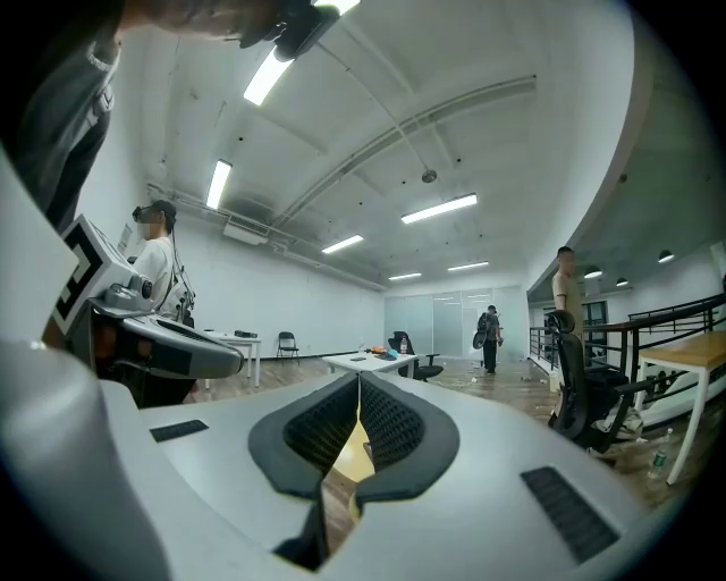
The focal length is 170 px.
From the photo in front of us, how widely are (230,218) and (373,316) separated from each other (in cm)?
594.2

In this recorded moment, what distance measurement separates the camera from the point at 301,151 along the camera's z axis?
6.890 ft

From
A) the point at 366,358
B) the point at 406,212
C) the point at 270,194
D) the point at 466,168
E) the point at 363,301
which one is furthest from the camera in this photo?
the point at 363,301

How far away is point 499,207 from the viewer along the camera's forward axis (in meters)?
3.10

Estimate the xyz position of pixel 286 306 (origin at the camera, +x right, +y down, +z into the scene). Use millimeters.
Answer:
(-2068, 530, 4534)

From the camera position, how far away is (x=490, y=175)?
2.35m

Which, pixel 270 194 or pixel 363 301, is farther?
pixel 363 301

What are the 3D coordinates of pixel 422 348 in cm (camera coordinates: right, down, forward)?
(233.1, 230.8, 606.9)

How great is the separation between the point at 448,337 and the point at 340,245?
15.798 feet

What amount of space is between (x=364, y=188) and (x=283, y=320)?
382.8 cm

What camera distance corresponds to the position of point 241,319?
361.4 cm

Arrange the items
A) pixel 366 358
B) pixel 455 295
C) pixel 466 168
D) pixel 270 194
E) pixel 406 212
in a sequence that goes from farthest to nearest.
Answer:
pixel 455 295, pixel 406 212, pixel 270 194, pixel 466 168, pixel 366 358

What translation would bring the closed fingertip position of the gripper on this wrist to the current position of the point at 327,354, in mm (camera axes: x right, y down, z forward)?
(-1074, 2098, 5157)

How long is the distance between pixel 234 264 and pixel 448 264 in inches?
272.12

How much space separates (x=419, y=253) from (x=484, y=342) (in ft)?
12.13

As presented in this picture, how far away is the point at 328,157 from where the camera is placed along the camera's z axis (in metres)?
2.24

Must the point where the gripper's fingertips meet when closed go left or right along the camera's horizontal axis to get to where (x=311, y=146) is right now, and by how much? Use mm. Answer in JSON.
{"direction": "left", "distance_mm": 710}

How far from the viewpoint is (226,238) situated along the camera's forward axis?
352.5 cm

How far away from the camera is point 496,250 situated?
5021mm

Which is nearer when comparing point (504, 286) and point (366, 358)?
point (366, 358)

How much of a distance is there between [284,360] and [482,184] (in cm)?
616.1

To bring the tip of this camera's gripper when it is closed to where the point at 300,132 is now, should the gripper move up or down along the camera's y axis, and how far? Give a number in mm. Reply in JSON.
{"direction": "up", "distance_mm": 2177}

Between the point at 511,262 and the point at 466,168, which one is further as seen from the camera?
the point at 511,262

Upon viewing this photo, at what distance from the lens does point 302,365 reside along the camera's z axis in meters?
3.90

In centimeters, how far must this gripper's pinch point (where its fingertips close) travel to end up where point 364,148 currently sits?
272.0

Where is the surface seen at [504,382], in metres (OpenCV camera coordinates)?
(2.747, 1.823, 2.464)

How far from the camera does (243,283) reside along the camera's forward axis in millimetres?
3770
